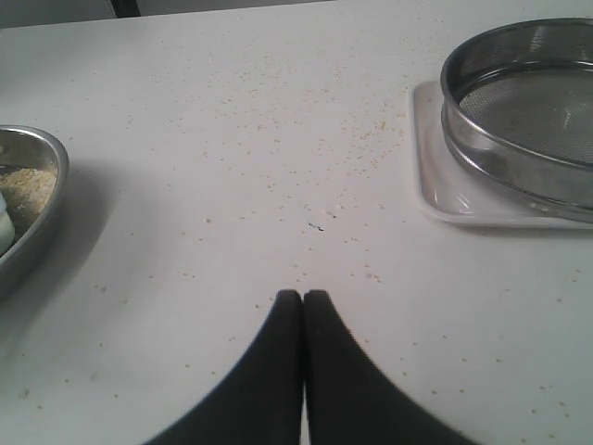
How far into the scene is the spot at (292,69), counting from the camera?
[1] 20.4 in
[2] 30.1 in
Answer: 1
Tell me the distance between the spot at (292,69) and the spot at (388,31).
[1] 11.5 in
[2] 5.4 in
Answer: 2
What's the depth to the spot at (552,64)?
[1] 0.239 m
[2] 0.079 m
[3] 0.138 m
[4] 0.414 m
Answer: 4
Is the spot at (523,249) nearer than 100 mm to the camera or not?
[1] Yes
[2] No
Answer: 2
